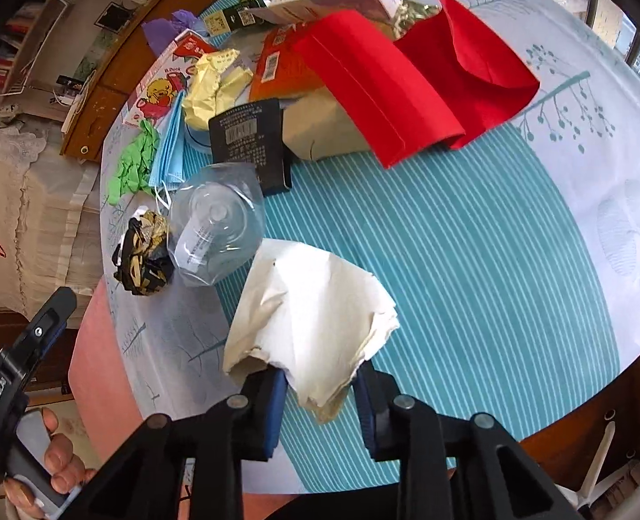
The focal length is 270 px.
farther from camera (the spot at pixel <188, 434> vs the black box at <248, 144>) = black box at <248, 144>
nearest to cam (the spot at pixel <165, 321>|the crumpled cream paper at <310, 311>) = crumpled cream paper at <310, 311>
further back: the spot at pixel <319, 118> or the spot at pixel <186, 116> = spot at pixel <186, 116>
the spot at pixel <340, 458> depth from viewpoint (millimeters) = 141
camera range to the spot at pixel <360, 139> (millimeters) = 135
the spot at pixel <490, 343> z distance from camera (millimeters) = 112
